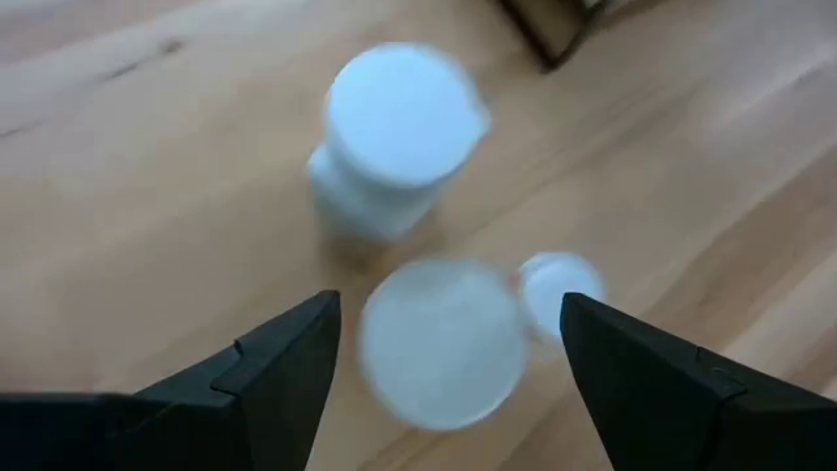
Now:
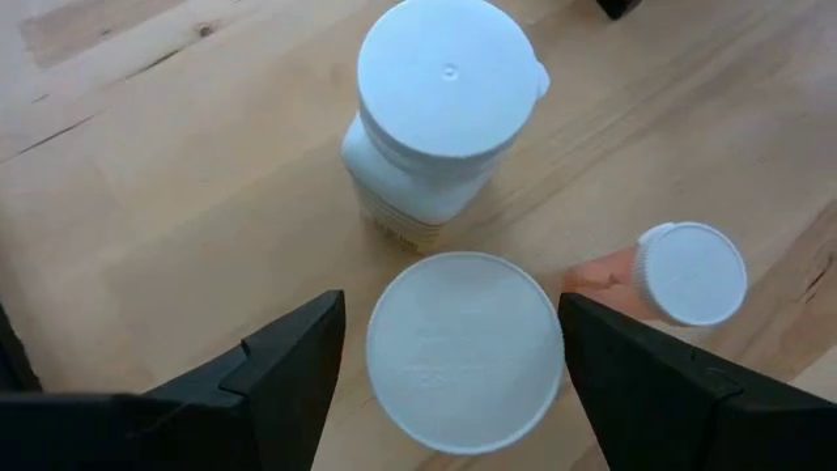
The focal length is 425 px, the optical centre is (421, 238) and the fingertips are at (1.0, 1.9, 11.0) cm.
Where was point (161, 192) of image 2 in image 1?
[120, 197]
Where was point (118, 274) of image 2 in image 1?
[69, 274]
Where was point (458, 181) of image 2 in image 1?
[410, 201]
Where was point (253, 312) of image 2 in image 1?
[212, 314]
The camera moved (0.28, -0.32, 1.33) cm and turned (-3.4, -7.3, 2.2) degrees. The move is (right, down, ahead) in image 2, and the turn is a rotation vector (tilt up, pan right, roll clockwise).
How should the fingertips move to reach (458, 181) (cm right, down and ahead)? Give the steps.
In image 1: (410, 201)
Lens distortion: small
Without the rotation = (410, 201) rotated by (3.4, 7.3, -2.2) degrees = (462, 175)
Shift in y = 175 - 181 = -6 px, too small to triangulate
Depth by eye ~ 10.1 cm
Right of the camera = (x - centre x) * depth / focal length = (458 - 421) * 10.1 / 425 = 0.9 cm
Down from the camera = (y - centre y) * depth / focal length = (181 - 238) * 10.1 / 425 = -1.4 cm
From the fingertips = (right, down, depth) - fingertips = (0.9, -1.4, 10.1) - (1.0, 1.9, 11.0) = (-0.1, -3.3, -0.9) cm
Between the fingers? no
